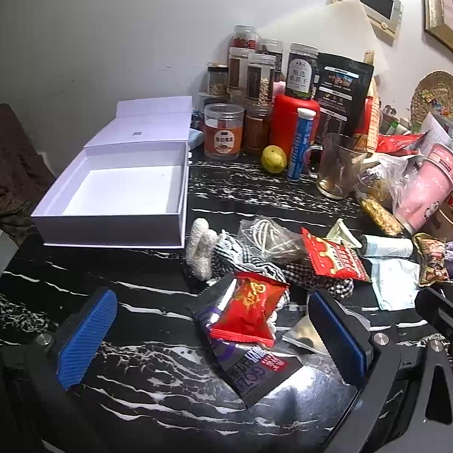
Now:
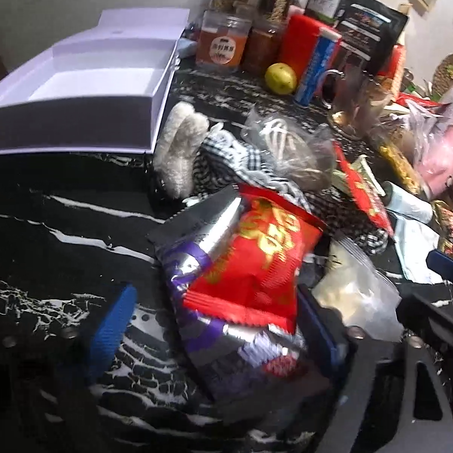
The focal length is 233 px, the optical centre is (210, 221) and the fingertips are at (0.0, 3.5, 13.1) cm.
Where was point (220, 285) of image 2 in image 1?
[227, 324]
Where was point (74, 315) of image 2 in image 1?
[145, 353]
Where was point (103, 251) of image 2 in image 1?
[160, 316]
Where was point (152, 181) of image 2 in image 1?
[186, 270]
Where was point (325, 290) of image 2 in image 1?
[301, 327]
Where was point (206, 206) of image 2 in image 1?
[219, 285]
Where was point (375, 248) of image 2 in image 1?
[344, 293]
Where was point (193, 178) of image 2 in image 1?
[211, 268]
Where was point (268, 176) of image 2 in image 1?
[254, 264]
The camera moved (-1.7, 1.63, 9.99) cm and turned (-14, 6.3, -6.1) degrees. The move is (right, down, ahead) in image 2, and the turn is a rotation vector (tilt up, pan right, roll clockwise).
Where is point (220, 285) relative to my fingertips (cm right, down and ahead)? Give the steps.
In image 1: (227, 324)
Lens distortion: small
Without the rotation = (227, 324) rotated by (14, -6.3, 6.1) degrees = (194, 261)
Parallax in x = 194 - 220 = -26 px
Pixels from centre = 194 - 210 = -16 px
Depth = (focal length × move right - pixels from centre × move ahead) / parallax = (233 × (-1.7) - (-16) × 9.99) / (-26) = (-396.1 - (-159.84)) / (-26) = -236.26 / (-26) = 9.1 cm
Right of the camera = (x - centre x) × depth / focal length = (220 - 210) × 9.1 / 233 = 0.4 cm
Down from the camera = (y - centre y) × depth / focal length = (285 - 221) × 9.1 / 233 = 2.5 cm
Offset = (right, down, depth) - fingertips = (0.4, 2.5, 9.1) - (0.0, 3.5, 13.1) = (0.4, -1.0, -4.0) cm
Between the fingers? no
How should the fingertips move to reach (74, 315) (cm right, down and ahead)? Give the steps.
In image 1: (145, 353)
Lens distortion: too large to triangulate
Estimated depth ≈ 11.3 cm
Right of the camera ≈ -8.1 cm
Down from the camera ≈ 5.6 cm
Offset = (right, down, depth) - fingertips = (-8.1, 5.6, 11.3) - (0.0, 3.5, 13.1) = (-8.1, 2.1, -1.8) cm
Between the fingers? no
